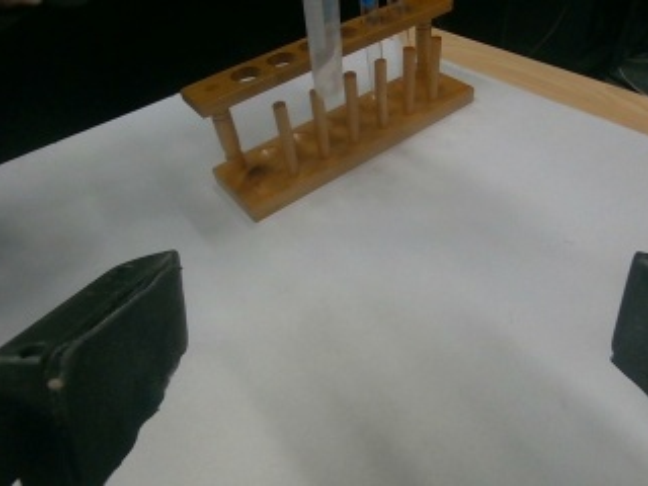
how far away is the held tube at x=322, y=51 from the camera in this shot 30.9 centimeters
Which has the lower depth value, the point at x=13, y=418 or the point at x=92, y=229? the point at x=13, y=418
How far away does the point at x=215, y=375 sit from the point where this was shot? 25.2 centimeters
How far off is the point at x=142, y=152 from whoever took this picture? 42.5 centimeters
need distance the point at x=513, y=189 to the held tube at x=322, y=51 17.1 centimeters
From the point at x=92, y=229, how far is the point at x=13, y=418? 33.0 centimeters
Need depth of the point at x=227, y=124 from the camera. 32.4 centimeters
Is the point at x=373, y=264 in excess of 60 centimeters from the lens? no
